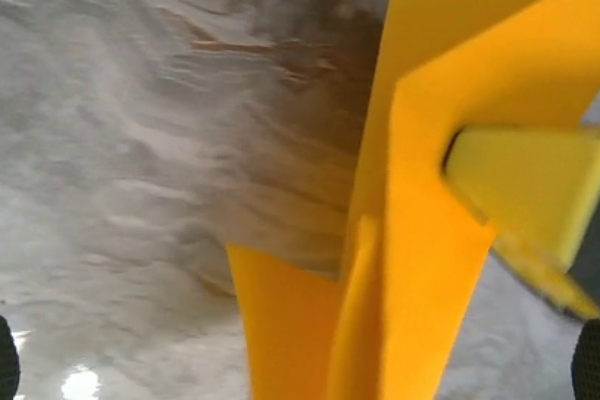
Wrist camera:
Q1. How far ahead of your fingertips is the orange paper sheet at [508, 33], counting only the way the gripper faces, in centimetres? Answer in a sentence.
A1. For the fingertips to be even with the orange paper sheet at [508, 33], the arm must advance 8.3 cm.

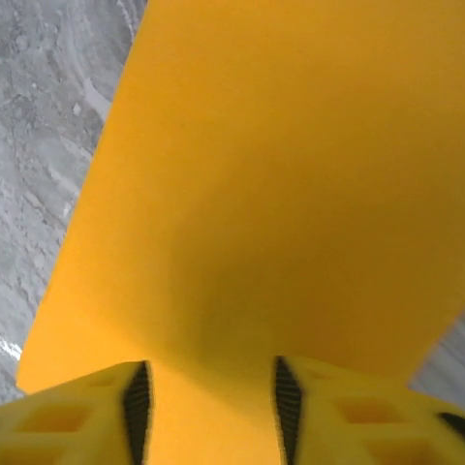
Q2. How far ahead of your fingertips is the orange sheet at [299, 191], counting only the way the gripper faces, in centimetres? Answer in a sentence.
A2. For the fingertips to be even with the orange sheet at [299, 191], the arm must advance 1.8 cm.

